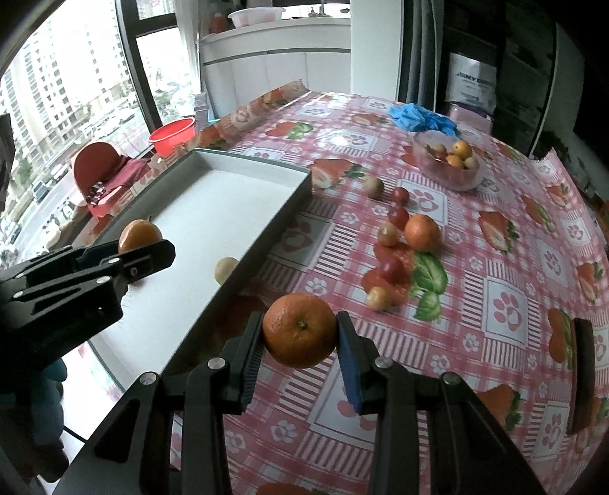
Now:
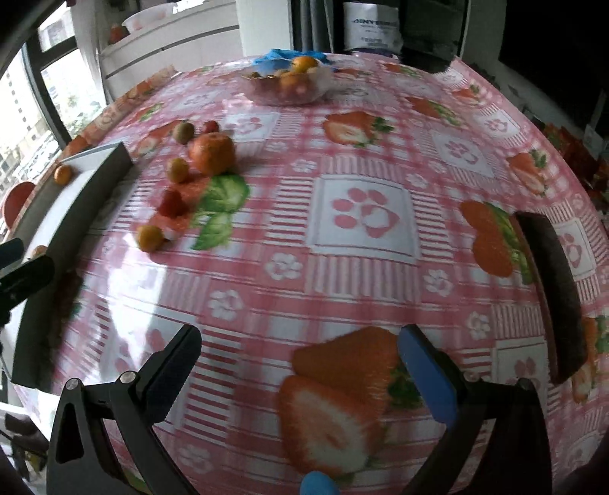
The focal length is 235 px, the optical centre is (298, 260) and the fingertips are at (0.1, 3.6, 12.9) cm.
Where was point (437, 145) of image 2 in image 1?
[540, 255]
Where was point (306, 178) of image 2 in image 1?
[479, 276]
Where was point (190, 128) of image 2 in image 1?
[381, 185]
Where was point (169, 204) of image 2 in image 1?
[395, 272]
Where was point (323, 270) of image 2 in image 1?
[489, 348]
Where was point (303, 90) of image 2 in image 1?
[465, 180]
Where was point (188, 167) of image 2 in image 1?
[398, 235]
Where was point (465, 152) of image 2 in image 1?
[555, 263]
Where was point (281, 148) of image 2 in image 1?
[458, 240]
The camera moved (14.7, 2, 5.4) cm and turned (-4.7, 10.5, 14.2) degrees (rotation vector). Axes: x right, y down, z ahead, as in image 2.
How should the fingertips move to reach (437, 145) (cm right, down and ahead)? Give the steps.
Same point in image 1: (540, 255)
Lens distortion: too large to triangulate
Depth ≈ 20.4 cm
Right of the camera ≈ 15.4 cm
Down from the camera ≈ -12.7 cm
Offset = (right, down, depth) - fingertips = (15.4, -12.7, 20.4) - (0.1, 3.6, 12.9) = (15.3, -16.3, 7.5) cm
Is that point where the fingertips would close? no
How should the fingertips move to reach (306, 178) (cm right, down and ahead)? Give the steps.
Same point in image 1: (479, 276)
Lens distortion: too large to triangulate
Depth ≈ 17.6 cm
Right of the camera ≈ 0.6 cm
Down from the camera ≈ -6.4 cm
Offset = (right, down, depth) - fingertips = (0.6, -6.4, 17.6) - (0.1, 3.6, 12.9) = (0.5, -10.0, 4.7) cm
Is that point where the fingertips would close? no
